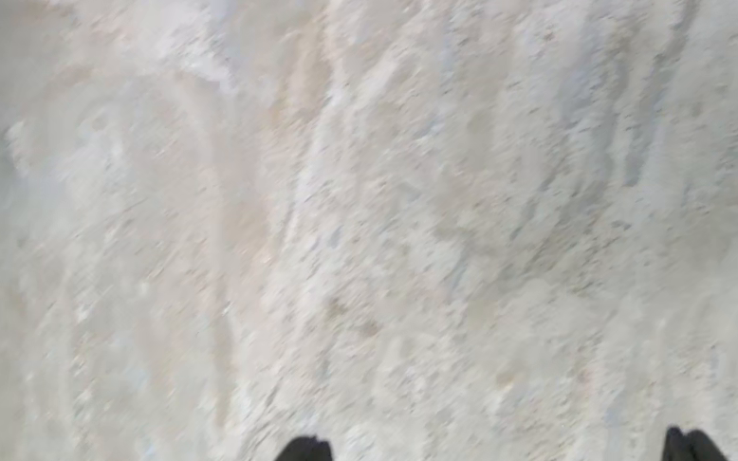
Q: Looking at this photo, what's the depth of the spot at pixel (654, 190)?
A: The depth is 196 millimeters.
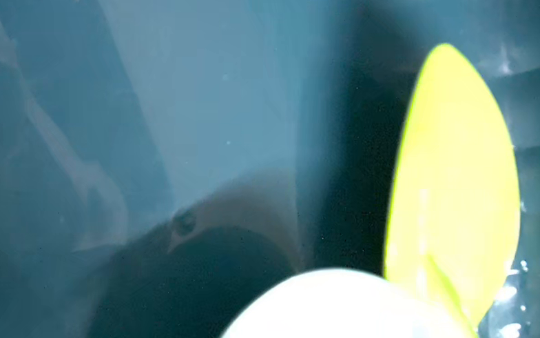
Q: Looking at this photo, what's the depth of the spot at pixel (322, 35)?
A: The depth is 106 millimeters.
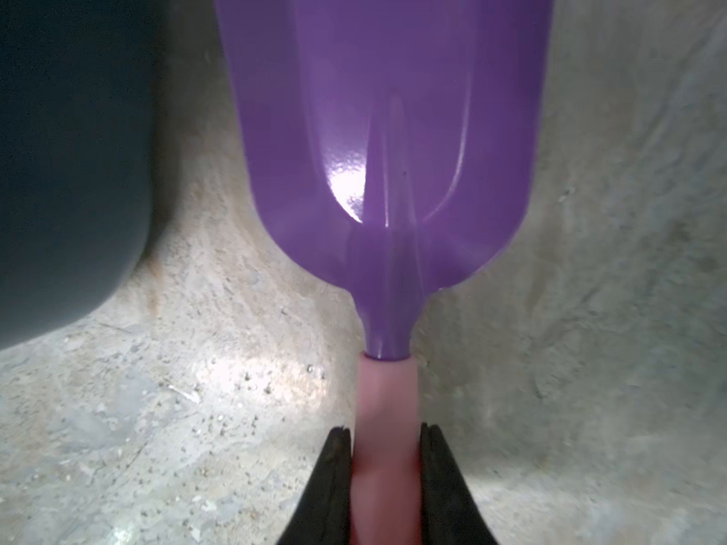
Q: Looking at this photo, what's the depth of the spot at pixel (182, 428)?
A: The depth is 115 millimeters.
